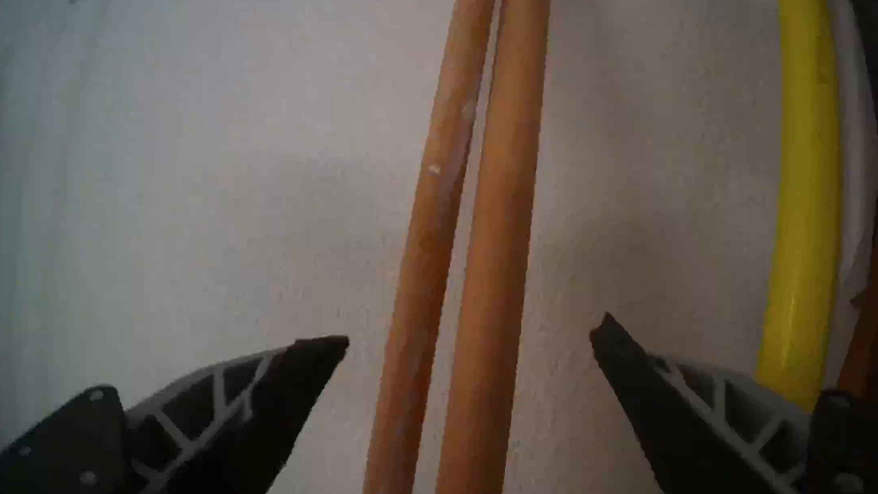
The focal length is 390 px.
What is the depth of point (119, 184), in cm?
33.9
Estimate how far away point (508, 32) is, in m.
0.201
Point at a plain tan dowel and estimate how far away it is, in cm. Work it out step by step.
Pixel: (438, 190)
Opposite edges: (404, 252), (449, 260)
Size in pixels = √((449 - 404)² + (260 - 252)²) = 46 px
Actual size ≈ 2.2 cm
Depth = focal length · actual size / size in pixels = 390 · 2.2 / 46 = 18.7 cm
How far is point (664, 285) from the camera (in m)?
0.249
